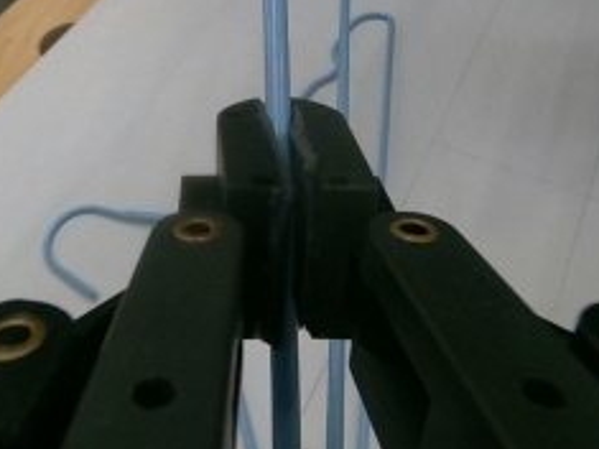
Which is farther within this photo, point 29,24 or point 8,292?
point 29,24

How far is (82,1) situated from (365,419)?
0.423 meters

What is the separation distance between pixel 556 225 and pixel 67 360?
0.316 metres

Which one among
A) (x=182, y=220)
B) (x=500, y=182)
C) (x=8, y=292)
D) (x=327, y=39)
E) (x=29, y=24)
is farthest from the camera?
(x=29, y=24)

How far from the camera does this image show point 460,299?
69 millimetres

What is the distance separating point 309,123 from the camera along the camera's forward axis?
0.351ft

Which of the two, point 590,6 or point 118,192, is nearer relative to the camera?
point 118,192

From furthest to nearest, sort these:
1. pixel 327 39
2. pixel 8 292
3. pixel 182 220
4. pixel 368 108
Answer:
pixel 327 39, pixel 368 108, pixel 8 292, pixel 182 220

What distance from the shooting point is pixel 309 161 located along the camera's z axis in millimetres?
94

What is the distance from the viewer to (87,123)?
37.3 centimetres

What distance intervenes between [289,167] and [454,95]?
0.996 feet

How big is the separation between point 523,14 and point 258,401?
1.089 ft

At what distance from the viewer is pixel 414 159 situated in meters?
0.353

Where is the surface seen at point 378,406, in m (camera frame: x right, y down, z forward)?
(0.011, 0.026, 0.084)

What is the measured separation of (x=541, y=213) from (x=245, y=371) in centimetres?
19.0

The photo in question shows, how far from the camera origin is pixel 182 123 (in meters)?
0.372

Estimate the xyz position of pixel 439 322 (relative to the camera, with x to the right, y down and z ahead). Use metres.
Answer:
(0.016, 0.011, 0.065)

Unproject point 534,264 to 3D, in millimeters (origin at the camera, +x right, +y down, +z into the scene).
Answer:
(126, 21, 317)

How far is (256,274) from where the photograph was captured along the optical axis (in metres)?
0.091

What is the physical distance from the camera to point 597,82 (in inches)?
14.97

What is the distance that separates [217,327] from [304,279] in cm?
3.1

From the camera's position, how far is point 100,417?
5.0 centimetres

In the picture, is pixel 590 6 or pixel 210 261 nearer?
pixel 210 261
